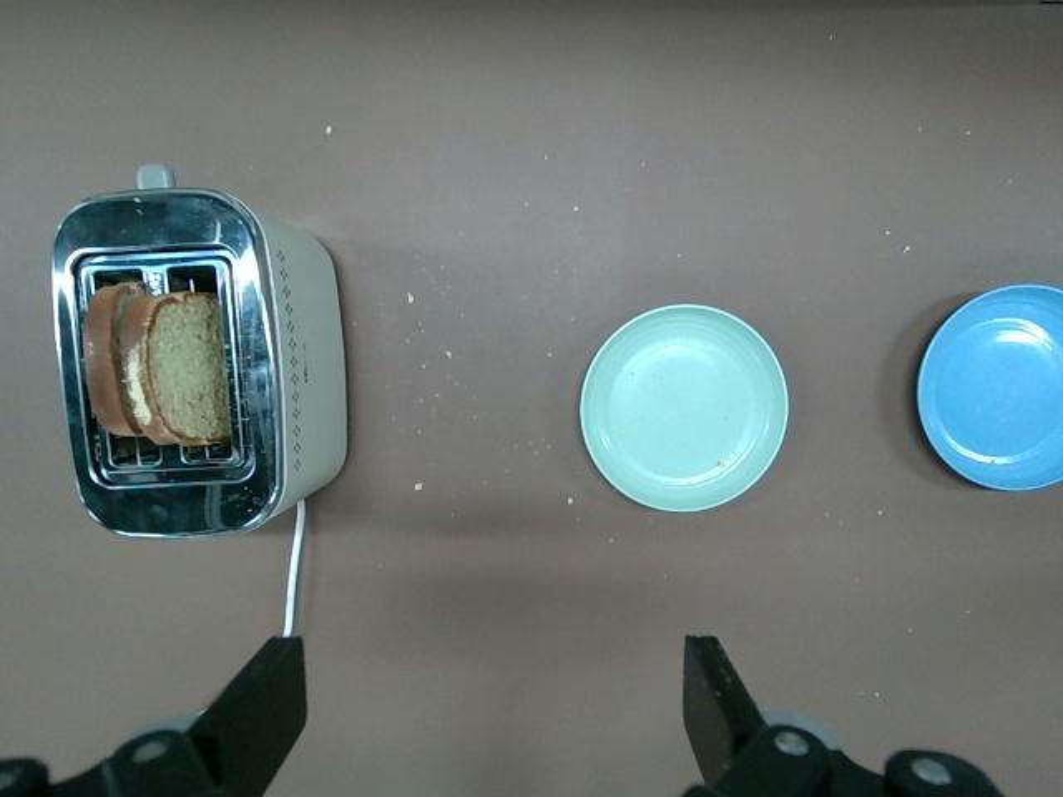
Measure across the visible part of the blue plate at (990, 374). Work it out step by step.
True size: about 19.0 cm
Edge pixels: (989, 291), (989, 487)
Apparent size = 487 - 291 = 196 px
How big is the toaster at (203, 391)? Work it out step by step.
True size: about 24.4 cm
Edge pixels: (186, 190), (216, 534)
Apparent size = sqrt((216 - 186)^2 + (534 - 190)^2) = 345 px
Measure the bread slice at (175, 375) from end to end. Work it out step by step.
True size: about 10.0 cm
Edge pixels: (167, 295), (183, 443)
Apparent size = sqrt((183 - 167)^2 + (443 - 295)^2) = 149 px
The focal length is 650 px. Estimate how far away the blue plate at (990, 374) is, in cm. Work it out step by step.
Distance from the camera = focal length * true size / apparent size = 650 * 19.0 / 196 = 63.0 cm
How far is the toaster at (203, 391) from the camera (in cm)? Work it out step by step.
Distance from the camera = focal length * true size / apparent size = 650 * 24.4 / 345 = 46.0 cm
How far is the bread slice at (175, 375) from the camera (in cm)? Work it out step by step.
Distance from the camera = focal length * true size / apparent size = 650 * 10.0 / 149 = 43.6 cm
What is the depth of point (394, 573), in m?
0.648
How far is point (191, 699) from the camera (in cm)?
66.1
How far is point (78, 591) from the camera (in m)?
0.650
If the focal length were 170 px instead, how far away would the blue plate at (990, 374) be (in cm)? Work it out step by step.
Distance from the camera = focal length * true size / apparent size = 170 * 19.0 / 196 = 16.5 cm
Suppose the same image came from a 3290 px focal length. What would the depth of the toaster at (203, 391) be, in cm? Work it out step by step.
Distance from the camera = focal length * true size / apparent size = 3290 * 24.4 / 345 = 232.7 cm
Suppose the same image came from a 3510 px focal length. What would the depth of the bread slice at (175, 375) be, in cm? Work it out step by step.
Distance from the camera = focal length * true size / apparent size = 3510 * 10.0 / 149 = 235.6 cm
